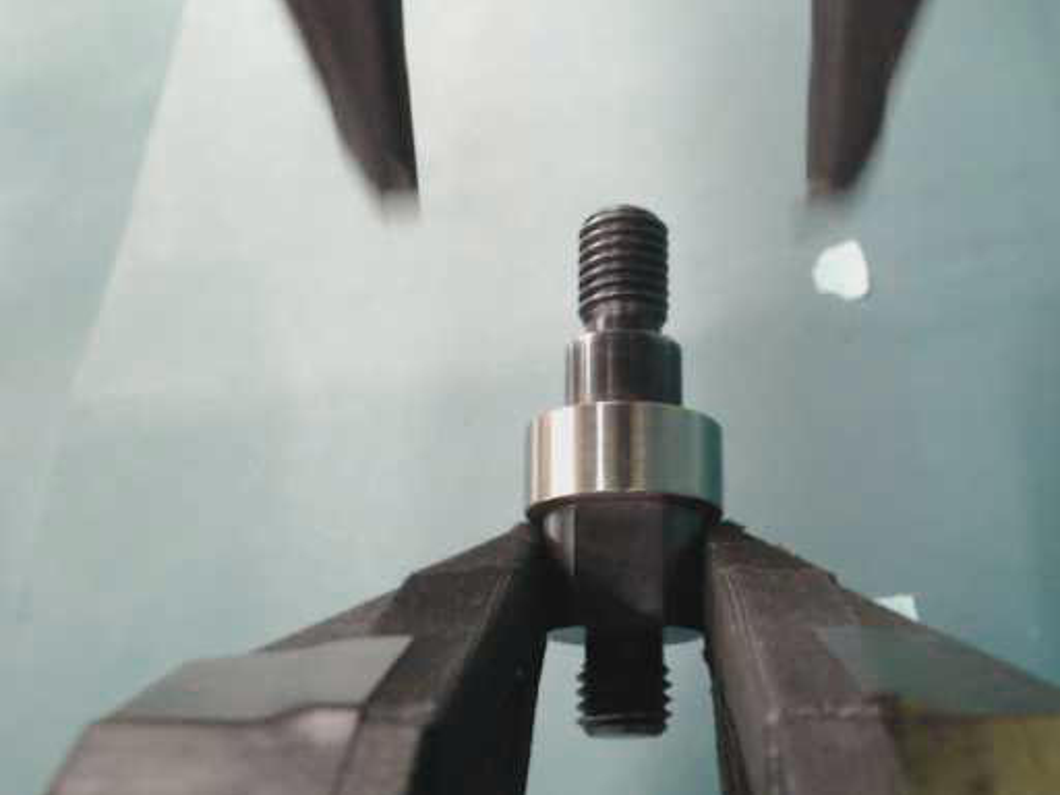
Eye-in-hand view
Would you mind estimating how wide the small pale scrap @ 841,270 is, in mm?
Approx. 12mm.
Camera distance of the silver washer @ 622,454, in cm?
Approx. 15.4cm.
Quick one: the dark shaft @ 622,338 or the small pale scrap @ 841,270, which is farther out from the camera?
The small pale scrap.
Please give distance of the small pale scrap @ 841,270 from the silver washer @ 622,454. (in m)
Approx. 0.145m.
